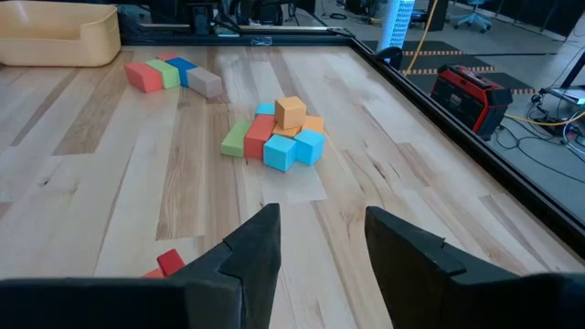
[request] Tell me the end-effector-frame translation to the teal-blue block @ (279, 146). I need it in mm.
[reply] It's 32 mm to the left, 44 mm down and 236 mm forward.
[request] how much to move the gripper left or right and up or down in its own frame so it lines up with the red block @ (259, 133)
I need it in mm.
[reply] To line the gripper up with the red block @ (259, 133) in its own frame, it should move 58 mm to the left and 34 mm down.
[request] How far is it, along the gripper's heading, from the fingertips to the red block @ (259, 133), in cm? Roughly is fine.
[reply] About 26 cm, forward only.
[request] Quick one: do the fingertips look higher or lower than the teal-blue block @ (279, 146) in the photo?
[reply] The fingertips are lower in the photo.
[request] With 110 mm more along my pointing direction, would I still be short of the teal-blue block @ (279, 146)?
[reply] yes
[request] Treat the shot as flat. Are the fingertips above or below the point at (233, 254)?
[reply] The fingertips appear above the point at (233, 254) in the shot.
